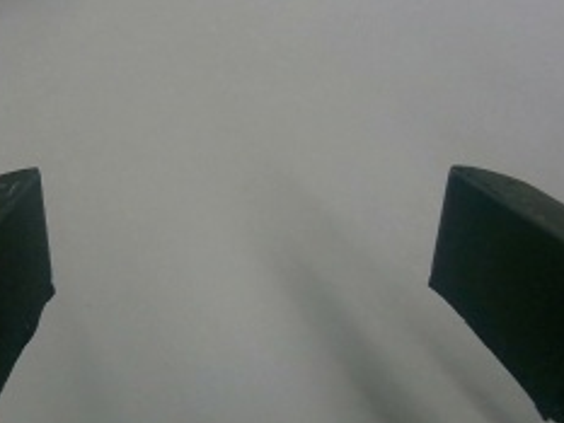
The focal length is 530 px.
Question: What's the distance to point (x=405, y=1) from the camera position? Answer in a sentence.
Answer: The camera sees point (x=405, y=1) at a depth of 22.0 centimeters.

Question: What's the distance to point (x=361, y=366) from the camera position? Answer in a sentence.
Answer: The camera sees point (x=361, y=366) at a depth of 15.6 centimeters.

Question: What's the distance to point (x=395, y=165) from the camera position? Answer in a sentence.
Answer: The camera sees point (x=395, y=165) at a depth of 18.5 centimeters.

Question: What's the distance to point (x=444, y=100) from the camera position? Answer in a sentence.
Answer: The camera sees point (x=444, y=100) at a depth of 19.5 centimeters.

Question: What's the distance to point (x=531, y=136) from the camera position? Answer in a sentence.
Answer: The camera sees point (x=531, y=136) at a depth of 18.3 centimeters.

